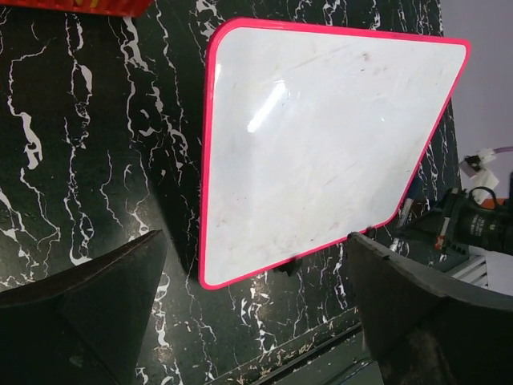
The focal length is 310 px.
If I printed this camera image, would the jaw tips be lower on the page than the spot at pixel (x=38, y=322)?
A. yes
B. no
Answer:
B.
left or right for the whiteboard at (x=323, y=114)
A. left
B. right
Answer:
B.
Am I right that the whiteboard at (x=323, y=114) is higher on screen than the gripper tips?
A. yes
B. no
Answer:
A.
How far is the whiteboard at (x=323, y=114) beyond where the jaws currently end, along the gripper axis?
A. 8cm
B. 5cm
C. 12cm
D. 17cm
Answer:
D.
